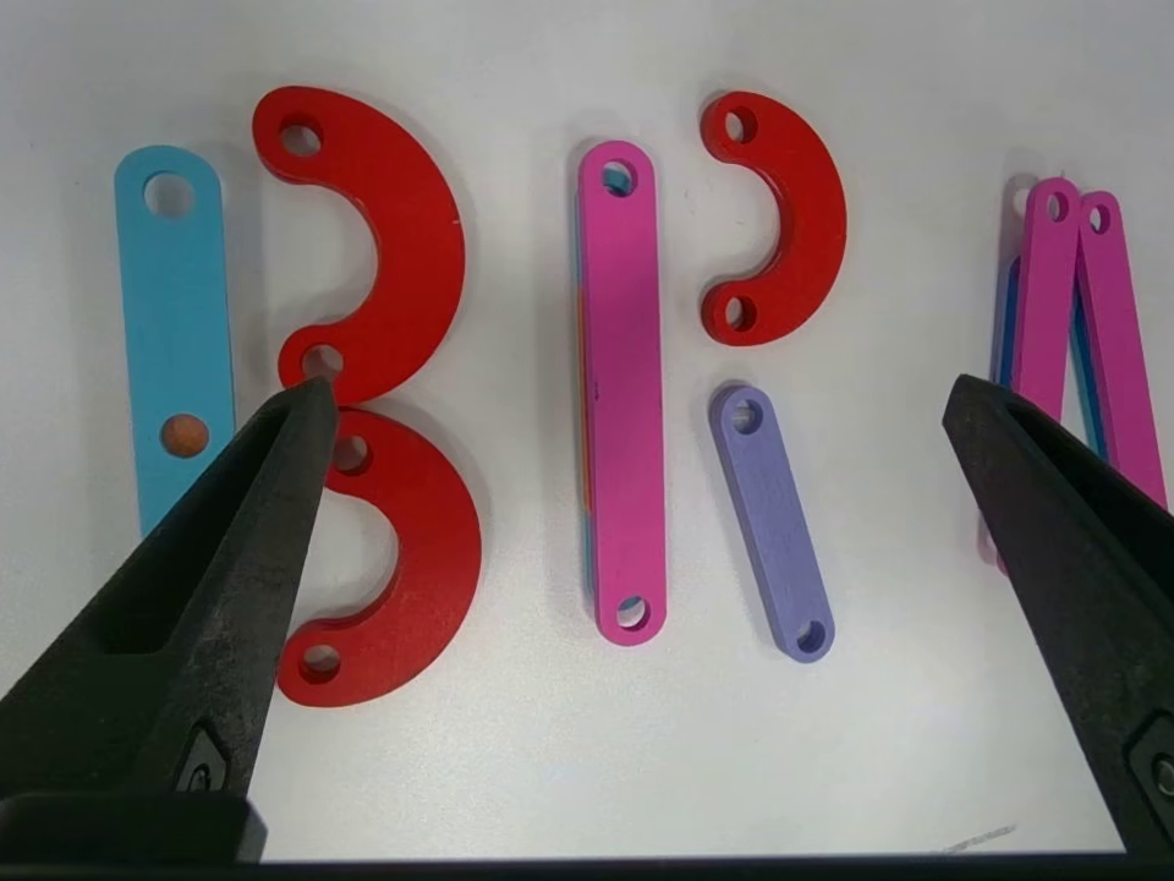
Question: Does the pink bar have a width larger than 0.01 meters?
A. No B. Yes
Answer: B

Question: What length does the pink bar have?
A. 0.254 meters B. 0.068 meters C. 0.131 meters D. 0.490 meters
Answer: C

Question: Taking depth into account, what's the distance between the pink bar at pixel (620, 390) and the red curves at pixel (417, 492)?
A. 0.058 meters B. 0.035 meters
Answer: A

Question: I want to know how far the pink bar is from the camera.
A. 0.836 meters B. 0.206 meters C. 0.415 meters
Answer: B

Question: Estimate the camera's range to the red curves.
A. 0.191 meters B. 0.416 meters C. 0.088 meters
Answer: A

